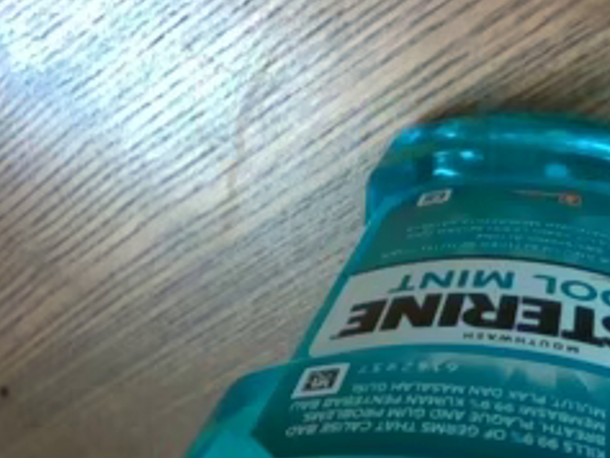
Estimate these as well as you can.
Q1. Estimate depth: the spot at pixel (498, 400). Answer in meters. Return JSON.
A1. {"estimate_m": 0.087}

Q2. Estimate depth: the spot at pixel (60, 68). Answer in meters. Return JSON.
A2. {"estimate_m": 0.221}

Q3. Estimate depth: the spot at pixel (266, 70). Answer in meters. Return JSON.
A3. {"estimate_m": 0.203}

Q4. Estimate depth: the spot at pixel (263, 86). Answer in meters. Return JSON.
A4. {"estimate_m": 0.205}

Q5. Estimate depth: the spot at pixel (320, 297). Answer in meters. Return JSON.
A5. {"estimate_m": 0.225}

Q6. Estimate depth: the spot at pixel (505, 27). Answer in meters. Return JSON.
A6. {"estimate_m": 0.181}

